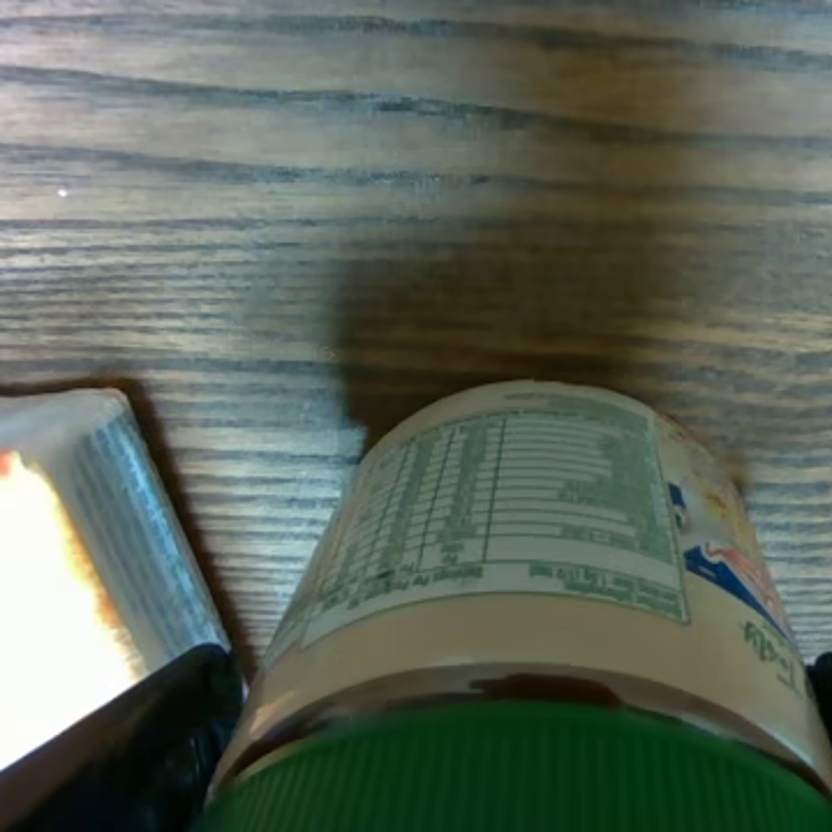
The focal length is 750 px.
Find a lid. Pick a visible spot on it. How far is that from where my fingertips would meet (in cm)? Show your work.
Where the fingertips would meet: pixel (525, 688), depth ≈ 9.5 cm
Lid: pixel (504, 766), depth ≈ 5.7 cm
Forward = object depth - fingertip depth = 5.7 - 9.5 = -3.8 cm
Right of the fingertips ≈ -0.1 cm
Down from the fingertips ≈ -0.8 cm
Total distance = √(forward² + right² + down²) = √((-3.8)² + (-0.1)² + (-0.8)²) = 3.9 cm
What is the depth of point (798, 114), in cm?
9.5
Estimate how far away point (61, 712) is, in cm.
11.3
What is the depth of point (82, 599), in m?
0.105
